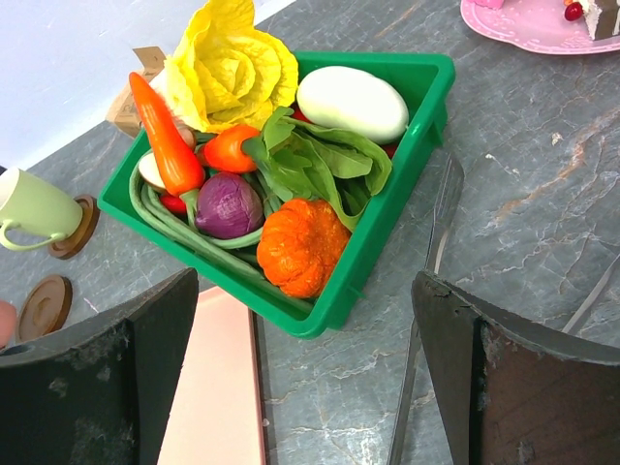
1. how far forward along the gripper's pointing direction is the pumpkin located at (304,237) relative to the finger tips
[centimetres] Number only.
9
